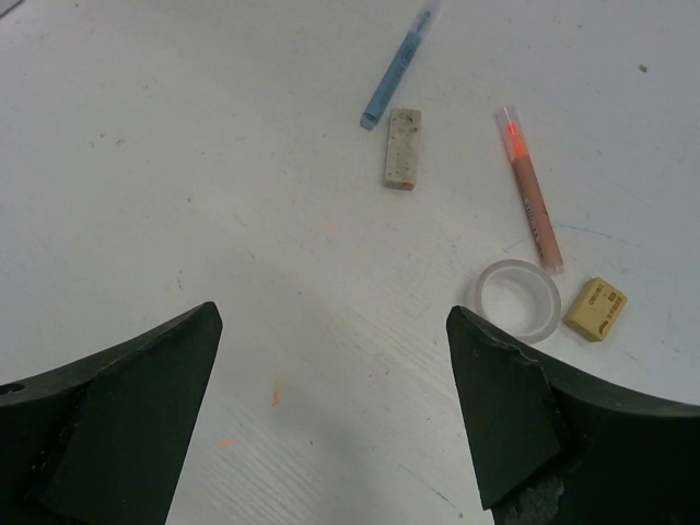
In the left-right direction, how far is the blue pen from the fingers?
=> Right by 5.7 centimetres
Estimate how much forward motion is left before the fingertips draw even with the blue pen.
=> Approximately 25.5 centimetres
